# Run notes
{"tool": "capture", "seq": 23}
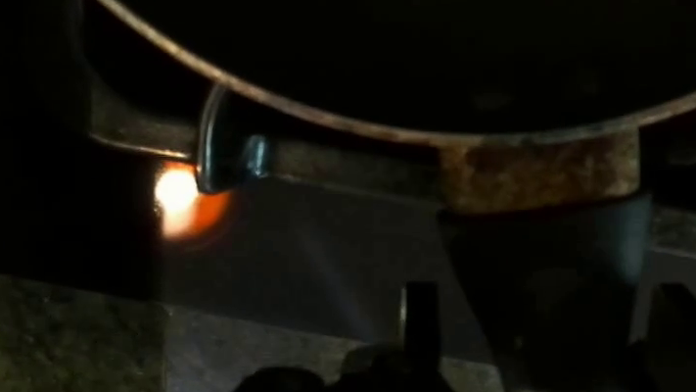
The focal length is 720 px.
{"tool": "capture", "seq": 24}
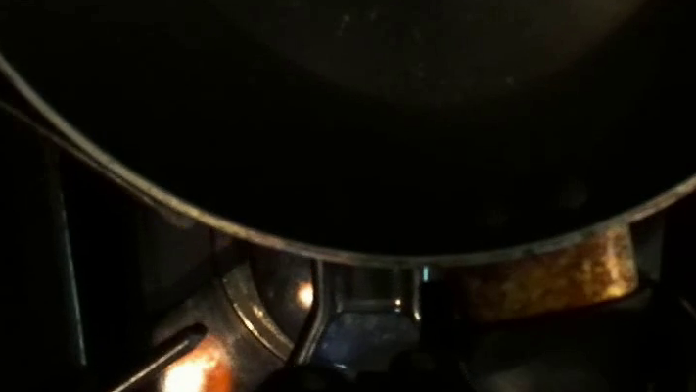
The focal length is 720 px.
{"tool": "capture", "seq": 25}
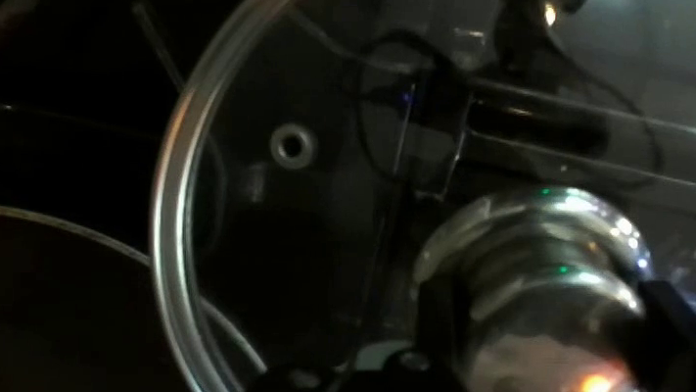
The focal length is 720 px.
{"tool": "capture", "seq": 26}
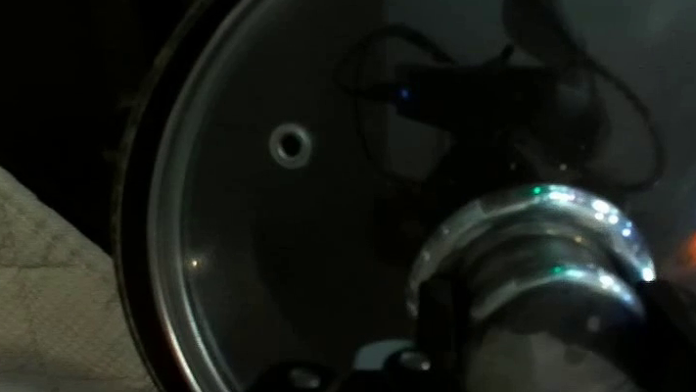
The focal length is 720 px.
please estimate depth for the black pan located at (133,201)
18.1 cm

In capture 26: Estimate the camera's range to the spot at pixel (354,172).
17.9 cm

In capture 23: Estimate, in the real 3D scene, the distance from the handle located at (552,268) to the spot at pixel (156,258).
16.7 cm

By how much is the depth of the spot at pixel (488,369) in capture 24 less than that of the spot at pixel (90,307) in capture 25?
14.8 cm

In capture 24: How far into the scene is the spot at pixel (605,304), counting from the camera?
15.2 cm

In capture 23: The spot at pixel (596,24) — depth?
14.3 cm

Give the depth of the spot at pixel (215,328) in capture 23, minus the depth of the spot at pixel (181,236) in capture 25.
8.2 cm

